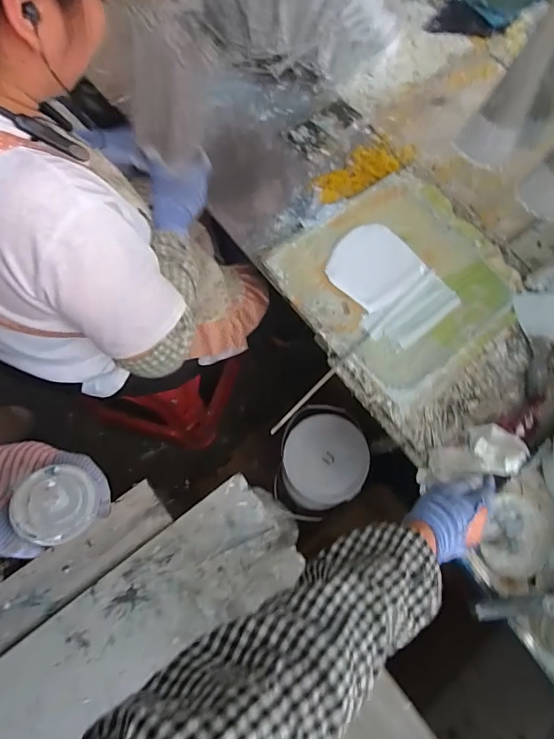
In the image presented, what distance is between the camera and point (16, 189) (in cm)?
40.7

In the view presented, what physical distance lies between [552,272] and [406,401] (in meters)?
0.358

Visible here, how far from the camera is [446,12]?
947 millimetres

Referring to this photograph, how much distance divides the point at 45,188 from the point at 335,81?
737mm

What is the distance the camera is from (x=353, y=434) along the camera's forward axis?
993mm

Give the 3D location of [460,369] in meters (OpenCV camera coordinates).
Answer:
(0.323, -0.002, 0.721)

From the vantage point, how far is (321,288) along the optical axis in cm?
74.9

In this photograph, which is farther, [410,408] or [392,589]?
[410,408]

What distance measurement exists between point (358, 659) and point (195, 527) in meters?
0.339

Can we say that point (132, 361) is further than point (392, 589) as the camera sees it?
Yes

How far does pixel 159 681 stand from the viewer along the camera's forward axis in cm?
32.5

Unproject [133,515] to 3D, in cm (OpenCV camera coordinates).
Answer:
(-19.5, 20.3, 64.0)

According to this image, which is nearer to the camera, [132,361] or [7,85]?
[7,85]

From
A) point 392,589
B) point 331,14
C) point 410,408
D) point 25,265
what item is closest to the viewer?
point 392,589

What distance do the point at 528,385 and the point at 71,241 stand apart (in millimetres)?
697

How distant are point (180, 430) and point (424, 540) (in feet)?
2.688

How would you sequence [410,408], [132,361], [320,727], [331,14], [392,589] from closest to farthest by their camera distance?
[320,727], [392,589], [132,361], [410,408], [331,14]

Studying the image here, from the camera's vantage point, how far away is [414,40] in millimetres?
956

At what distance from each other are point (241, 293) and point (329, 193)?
0.848 ft

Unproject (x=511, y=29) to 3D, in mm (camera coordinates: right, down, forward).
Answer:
(543, -780, 919)

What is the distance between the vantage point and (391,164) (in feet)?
2.758

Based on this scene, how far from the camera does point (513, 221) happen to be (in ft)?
2.661

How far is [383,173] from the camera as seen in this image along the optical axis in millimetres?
833
